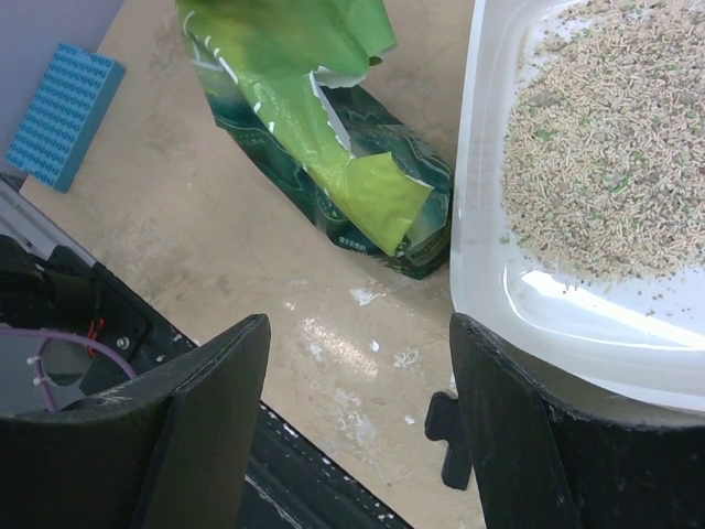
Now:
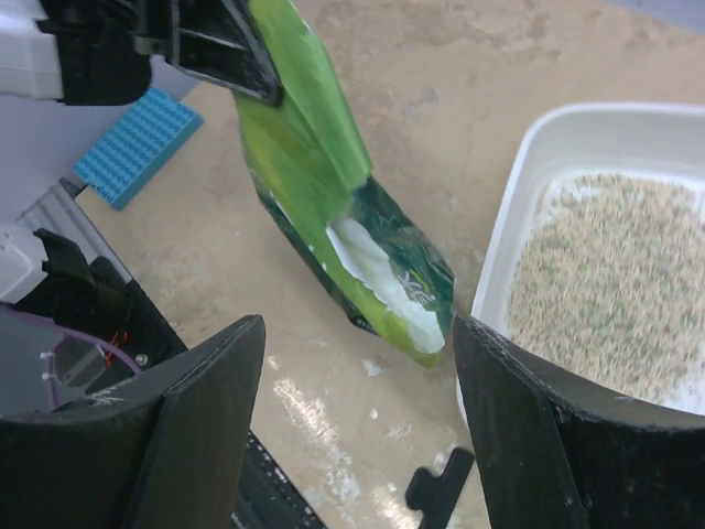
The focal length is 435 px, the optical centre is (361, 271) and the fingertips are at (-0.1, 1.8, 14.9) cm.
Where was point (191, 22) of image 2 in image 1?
out of view
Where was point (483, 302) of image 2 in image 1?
[465, 194]
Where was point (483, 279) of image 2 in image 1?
[459, 171]
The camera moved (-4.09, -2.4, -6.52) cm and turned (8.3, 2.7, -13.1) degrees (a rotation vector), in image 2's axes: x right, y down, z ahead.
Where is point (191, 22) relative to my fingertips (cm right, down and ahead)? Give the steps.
Match in image 1: out of view, so can't triangulate
Estimated depth ≈ 25.6 cm
Right of the camera ≈ -10.2 cm
Down from the camera ≈ -14.8 cm
From the fingertips = (right, down, depth) - fingertips = (-10.2, -14.8, 25.6) - (-0.1, 1.8, 14.9) = (-10.1, -16.6, 10.7) cm
Between the fingers? no
